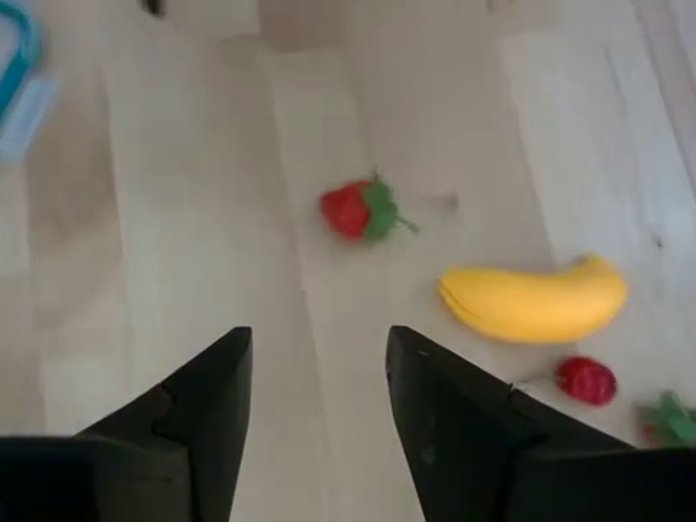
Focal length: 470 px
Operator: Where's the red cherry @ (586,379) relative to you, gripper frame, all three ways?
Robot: right: 0.144 metres, down: 0.078 metres and forward: 0.105 metres
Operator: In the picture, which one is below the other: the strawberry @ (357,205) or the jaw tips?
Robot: the jaw tips
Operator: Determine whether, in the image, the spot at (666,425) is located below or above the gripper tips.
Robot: below
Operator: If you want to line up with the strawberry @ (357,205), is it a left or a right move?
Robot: right
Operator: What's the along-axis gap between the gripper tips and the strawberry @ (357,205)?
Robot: 0.133 metres
